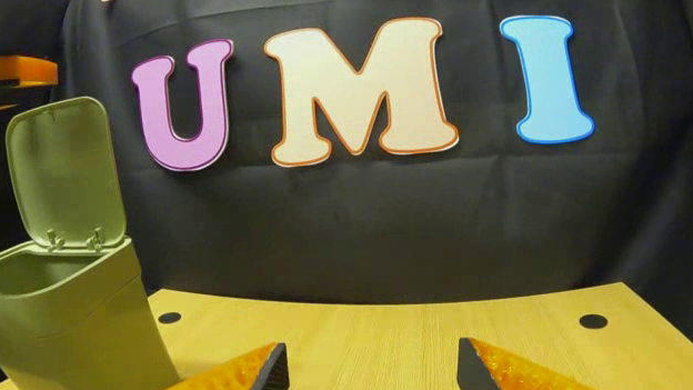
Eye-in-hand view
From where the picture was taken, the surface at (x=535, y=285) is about 66.8cm away.
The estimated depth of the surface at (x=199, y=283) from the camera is 81.6cm.
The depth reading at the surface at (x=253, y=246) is 76.6cm.
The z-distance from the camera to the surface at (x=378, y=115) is 68.0cm.
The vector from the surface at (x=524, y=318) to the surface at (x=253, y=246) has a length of 59.5cm.
